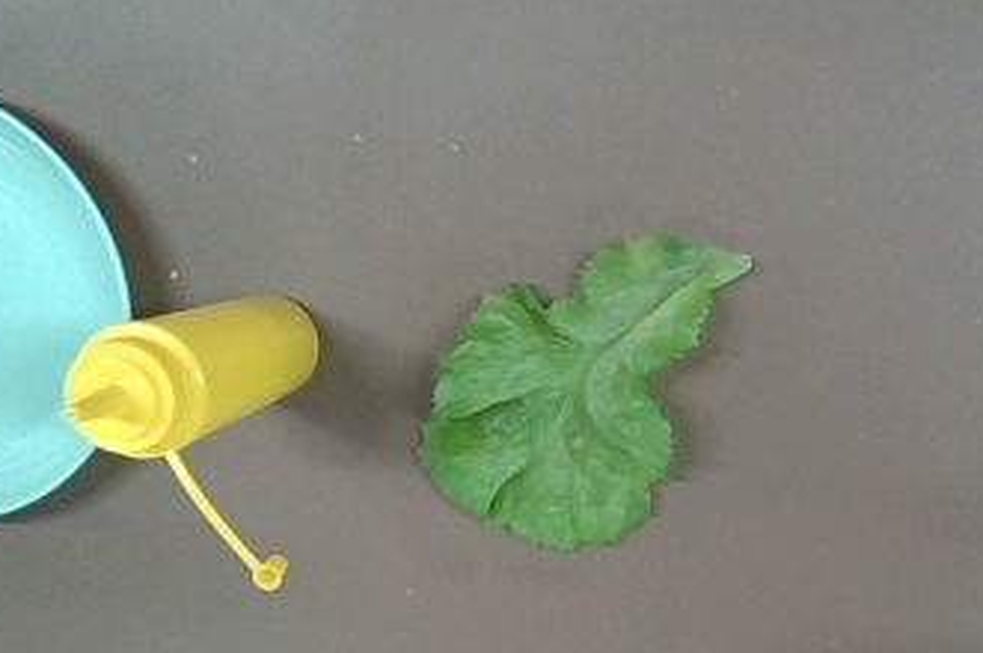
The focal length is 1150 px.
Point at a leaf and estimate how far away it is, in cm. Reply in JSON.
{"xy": [544, 434], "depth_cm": 52.1}
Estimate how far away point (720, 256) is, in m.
0.507
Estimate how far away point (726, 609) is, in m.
0.549
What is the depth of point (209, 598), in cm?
55.9
